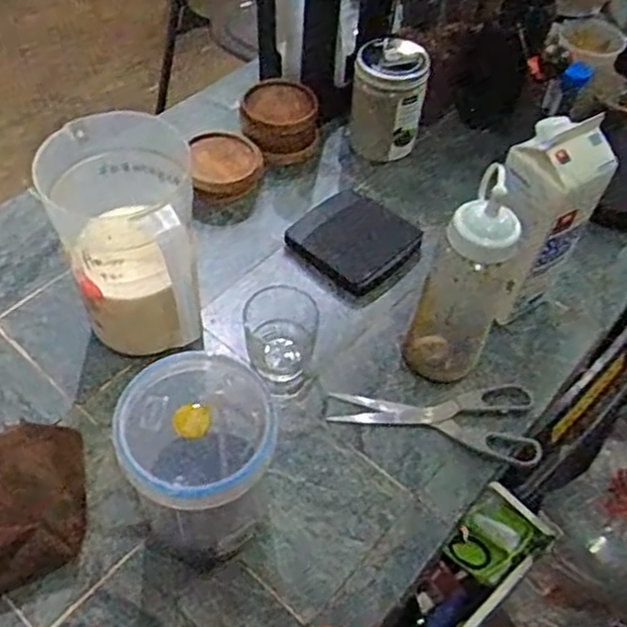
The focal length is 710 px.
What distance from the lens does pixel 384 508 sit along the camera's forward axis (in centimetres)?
65.0

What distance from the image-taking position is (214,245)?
2.807 ft

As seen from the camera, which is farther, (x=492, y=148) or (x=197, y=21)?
(x=197, y=21)

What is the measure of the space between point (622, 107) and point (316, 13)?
18.57 inches

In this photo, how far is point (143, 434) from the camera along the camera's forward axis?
0.51 meters

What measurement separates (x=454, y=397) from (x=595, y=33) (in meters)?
0.59

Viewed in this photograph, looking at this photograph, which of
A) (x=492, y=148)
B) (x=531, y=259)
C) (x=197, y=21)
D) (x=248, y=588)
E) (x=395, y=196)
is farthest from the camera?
(x=197, y=21)

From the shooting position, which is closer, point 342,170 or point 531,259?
point 531,259

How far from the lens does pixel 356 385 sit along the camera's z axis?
2.383 ft

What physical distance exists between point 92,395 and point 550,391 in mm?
464

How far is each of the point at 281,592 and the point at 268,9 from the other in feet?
2.45

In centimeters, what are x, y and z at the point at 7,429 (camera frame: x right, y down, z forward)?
(-28.2, 10.7, 64.8)

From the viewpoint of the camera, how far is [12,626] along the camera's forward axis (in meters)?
0.56

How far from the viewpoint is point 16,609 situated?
0.57 m

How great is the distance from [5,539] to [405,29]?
0.80 meters

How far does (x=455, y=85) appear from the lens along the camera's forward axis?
101.4 cm

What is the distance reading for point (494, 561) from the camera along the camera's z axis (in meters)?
0.86

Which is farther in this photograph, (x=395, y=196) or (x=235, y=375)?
(x=395, y=196)

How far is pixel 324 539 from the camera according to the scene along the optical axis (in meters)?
0.63

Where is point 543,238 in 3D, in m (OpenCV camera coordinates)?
(0.219, -0.071, 0.681)

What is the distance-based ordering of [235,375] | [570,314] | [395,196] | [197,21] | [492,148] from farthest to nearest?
[197,21], [492,148], [395,196], [570,314], [235,375]

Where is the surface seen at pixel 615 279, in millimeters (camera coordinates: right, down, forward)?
(346, -40, 826)

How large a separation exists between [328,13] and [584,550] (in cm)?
102.0
